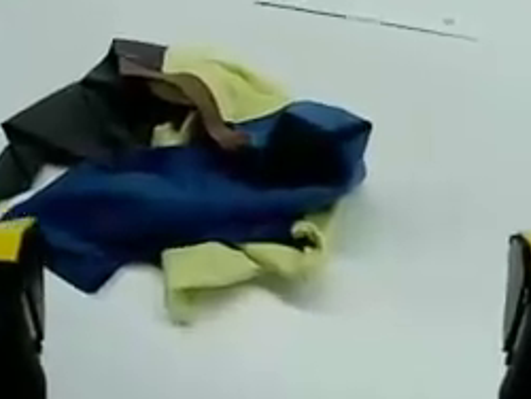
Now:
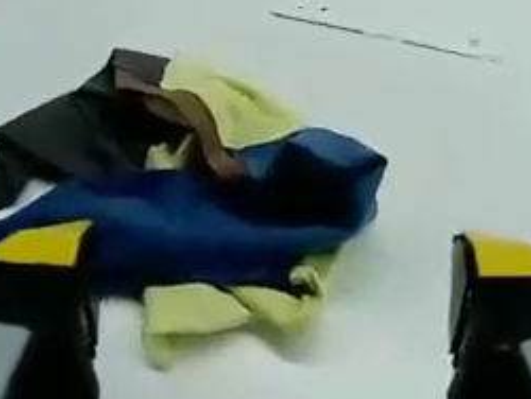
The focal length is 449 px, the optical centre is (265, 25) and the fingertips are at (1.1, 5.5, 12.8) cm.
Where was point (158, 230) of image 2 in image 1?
[169, 200]
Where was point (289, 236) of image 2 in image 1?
[288, 197]
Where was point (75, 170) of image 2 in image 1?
[86, 153]
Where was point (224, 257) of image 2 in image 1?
[232, 219]
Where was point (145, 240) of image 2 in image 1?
[155, 211]
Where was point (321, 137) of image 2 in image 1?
[311, 108]
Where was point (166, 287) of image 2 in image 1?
[183, 248]
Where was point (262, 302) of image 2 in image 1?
[269, 256]
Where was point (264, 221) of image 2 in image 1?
[266, 185]
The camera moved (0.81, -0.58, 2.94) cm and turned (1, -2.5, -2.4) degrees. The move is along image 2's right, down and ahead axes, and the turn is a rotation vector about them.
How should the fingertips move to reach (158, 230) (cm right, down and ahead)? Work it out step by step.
In image 1: (169, 200)
Lens distortion: too large to triangulate
Estimated depth ≈ 22.0 cm
Right of the camera ≈ -5.8 cm
Down from the camera ≈ 11.1 cm
Offset = (right, down, depth) − fingertips = (-5.8, 11.1, 22.0) − (1.1, 5.5, 12.8) = (-6.9, 5.6, 9.2) cm
Would closing now pinch that exact spot? no
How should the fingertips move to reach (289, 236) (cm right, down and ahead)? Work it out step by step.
In image 1: (288, 197)
Lens distortion: too large to triangulate
Estimated depth ≈ 21.6 cm
Right of the camera ≈ 1.2 cm
Down from the camera ≈ 11.1 cm
Offset = (right, down, depth) − fingertips = (1.2, 11.1, 21.6) − (1.1, 5.5, 12.8) = (0.1, 5.6, 8.8) cm
Would closing now pinch that exact spot? no
